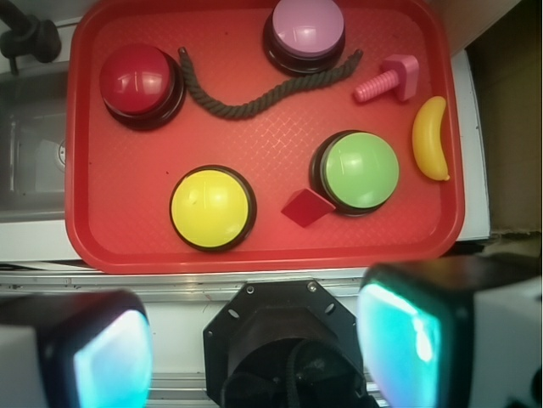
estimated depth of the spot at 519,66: 261 mm
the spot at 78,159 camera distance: 292 mm
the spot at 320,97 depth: 304 mm
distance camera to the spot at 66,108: 291 mm
